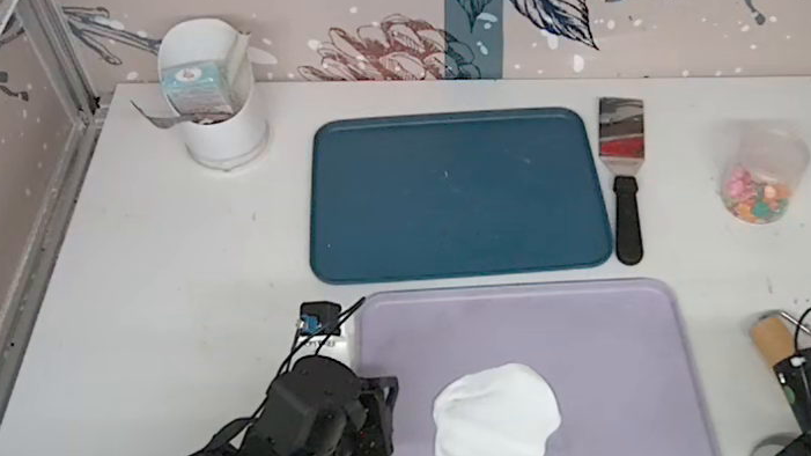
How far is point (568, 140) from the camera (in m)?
1.171
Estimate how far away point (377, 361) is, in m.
0.955
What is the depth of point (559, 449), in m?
0.891
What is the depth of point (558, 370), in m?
0.946
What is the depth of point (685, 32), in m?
1.210
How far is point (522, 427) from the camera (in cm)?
90.3
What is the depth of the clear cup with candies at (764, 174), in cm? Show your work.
Edges: (746, 221), (781, 128)
Actual size ≈ 12.5 cm
Apparent size = √((781 - 746)² + (221 - 128)²) = 99 px
Focal length ≈ 840 px
Depth = focal length · actual size / apparent size = 840 · 12.5 / 99 = 106.1 cm
